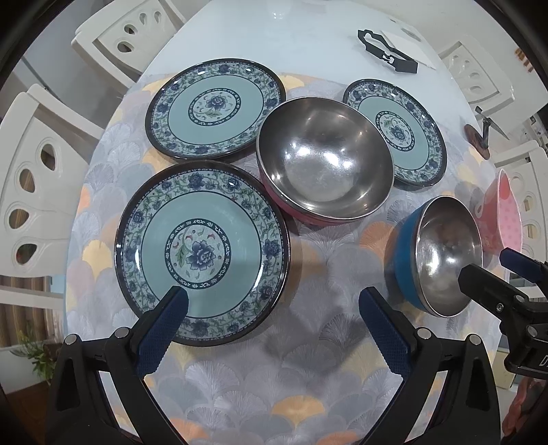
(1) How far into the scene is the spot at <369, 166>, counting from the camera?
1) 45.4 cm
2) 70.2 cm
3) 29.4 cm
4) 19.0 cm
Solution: 4)
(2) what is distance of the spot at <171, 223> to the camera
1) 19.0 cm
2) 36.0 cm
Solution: 1)
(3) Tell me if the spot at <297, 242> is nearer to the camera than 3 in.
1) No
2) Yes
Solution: 1)
